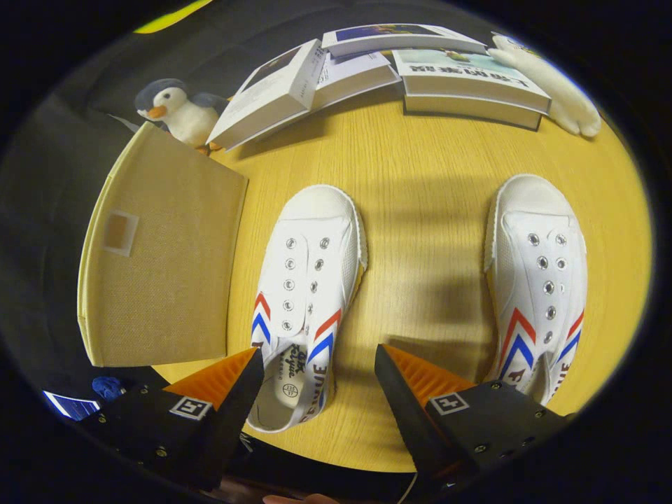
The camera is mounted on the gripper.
Operator: what's the real distance the storage box seen at (x=165, y=259) to the plush penguin seen at (x=182, y=112)
(Unit: mm)
Robot: 318 millimeters
Operator: Estimate the distance that separates pixel (x=418, y=399) and the round wooden table seen at (x=423, y=183). (Unit: mm)
Robot: 198 millimeters
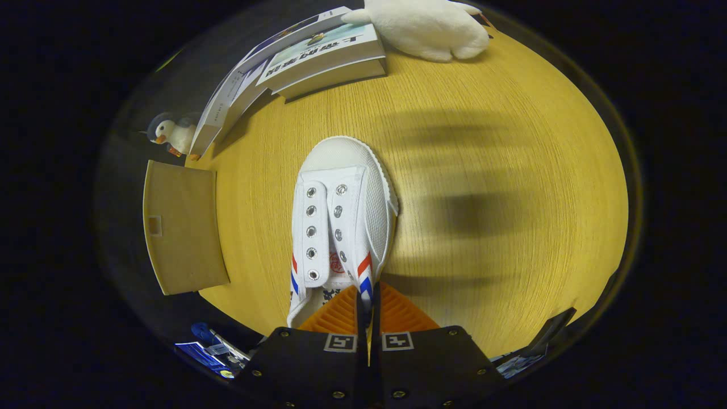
Operator: what's the real distance pixel (x=339, y=163) to pixel (x=263, y=154)
(Unit: mm)
Robot: 170 millimeters
Operator: Estimate the distance that separates pixel (x=452, y=293) and the shoe seen at (x=341, y=221). (Unit: mm)
Robot: 141 millimeters
